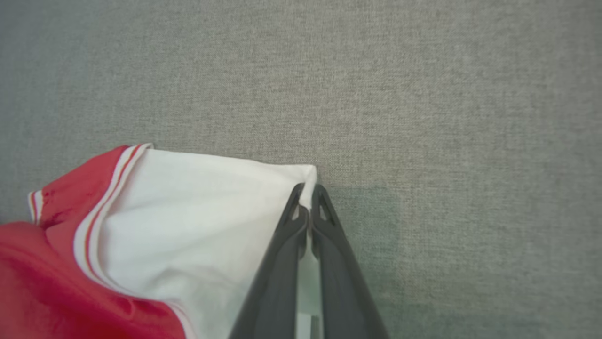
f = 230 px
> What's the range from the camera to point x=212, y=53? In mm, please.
Roughly 140 mm
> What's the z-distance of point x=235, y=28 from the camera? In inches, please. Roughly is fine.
Roughly 6 in
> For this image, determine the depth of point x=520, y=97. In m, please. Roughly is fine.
Roughly 0.10 m
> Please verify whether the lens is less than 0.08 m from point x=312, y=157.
Nope
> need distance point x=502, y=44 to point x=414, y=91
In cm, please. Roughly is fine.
Roughly 5 cm
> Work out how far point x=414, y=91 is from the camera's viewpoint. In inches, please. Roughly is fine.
Roughly 4 in
